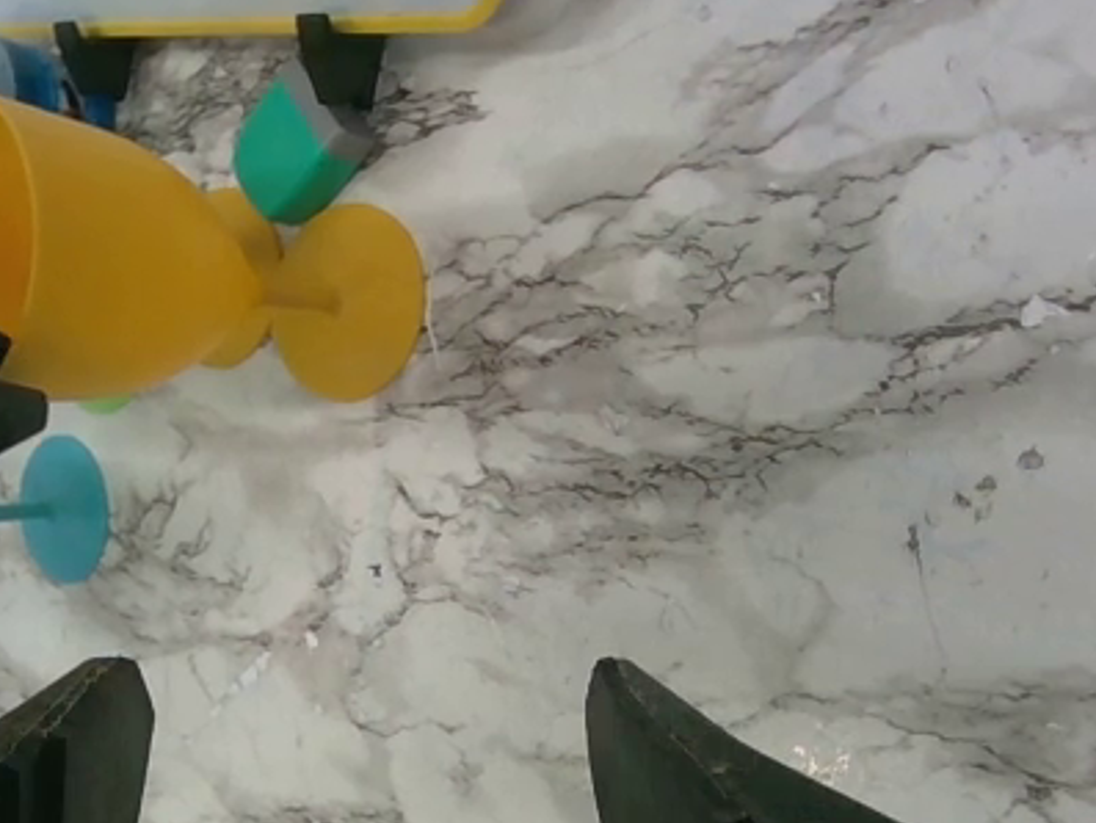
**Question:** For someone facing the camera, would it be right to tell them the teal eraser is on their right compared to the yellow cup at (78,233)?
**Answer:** no

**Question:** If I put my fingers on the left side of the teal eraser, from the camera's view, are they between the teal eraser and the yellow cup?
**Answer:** yes

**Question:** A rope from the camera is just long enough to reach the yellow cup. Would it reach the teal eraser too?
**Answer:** no

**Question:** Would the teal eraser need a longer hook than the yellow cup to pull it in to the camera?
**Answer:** yes

